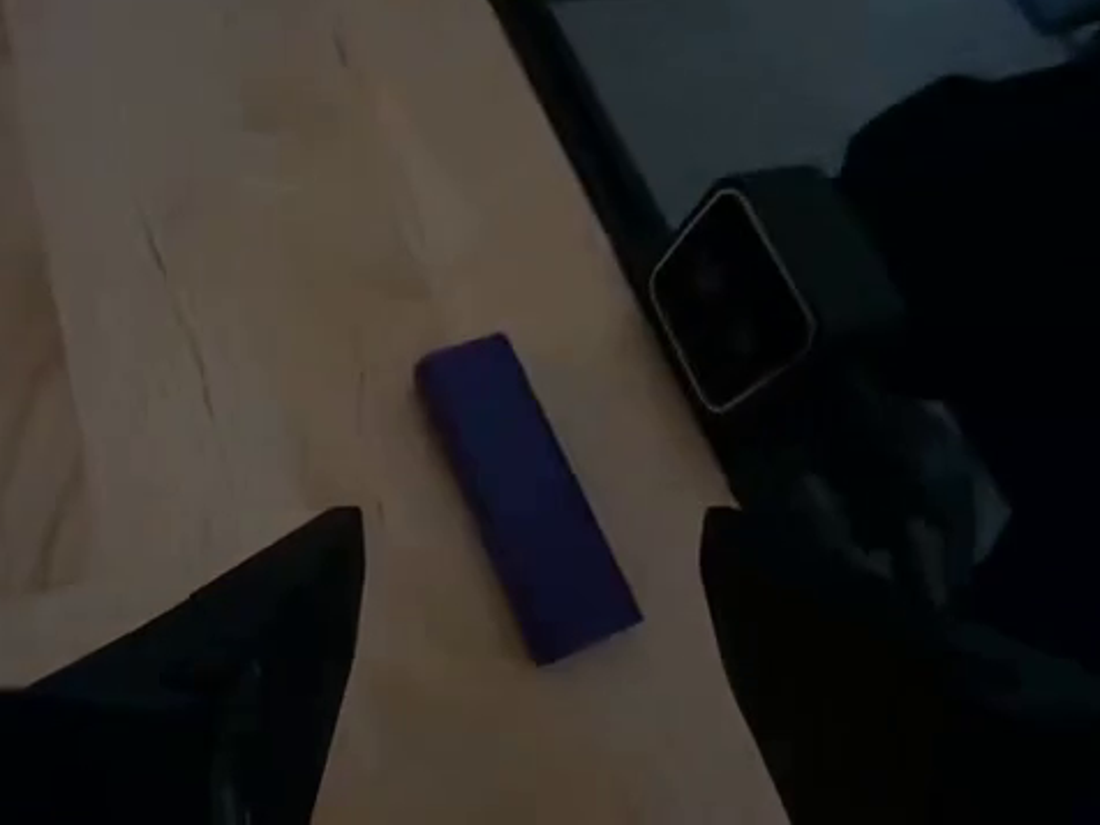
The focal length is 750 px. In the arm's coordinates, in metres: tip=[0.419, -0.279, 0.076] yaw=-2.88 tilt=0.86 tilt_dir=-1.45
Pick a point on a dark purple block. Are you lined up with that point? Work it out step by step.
Dark purple block: pixel (551, 558)
Spot straight below the gripper: (465, 642)
Gap right in the image: about 0.017 m
Gap up in the image: about 0.016 m
Image right, in the arm's axes = (cos(yaw), sin(yaw)) = (cos(-2.88), sin(-2.88)) = (-0.966, -0.259)
Image up, in the arm's axes = (-sin(yaw), cos(yaw)) = (0.259, -0.966)
Move = gap right * image right + gap up * image up = 0.017 * (-0.966, -0.259) + 0.016 * (0.259, -0.966) = (-0.012, -0.020) m
Target = tip + move = (0.419, -0.279) + (-0.012, -0.020) = (0.407, -0.299) m
Length of the move = sqrt((-0.012)^2 + (-0.020)^2) = 0.023 m
Lined up (within 0.02 m)? 0.023 >= 0.02, so no
